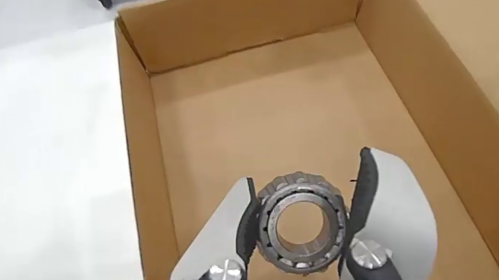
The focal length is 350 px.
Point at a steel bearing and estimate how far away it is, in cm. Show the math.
Location: (297, 262)
Edge pixels: (301, 274), (304, 172)
Size in the image = √((304 - 301)² + (274 - 172)²) = 102 px
Actual size ≈ 3.5 cm
Depth = focal length × actual size / size in the image = 350 × 3.5 / 102 = 12.0 cm
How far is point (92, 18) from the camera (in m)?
1.234
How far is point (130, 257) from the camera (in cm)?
24.4
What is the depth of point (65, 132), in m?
0.299
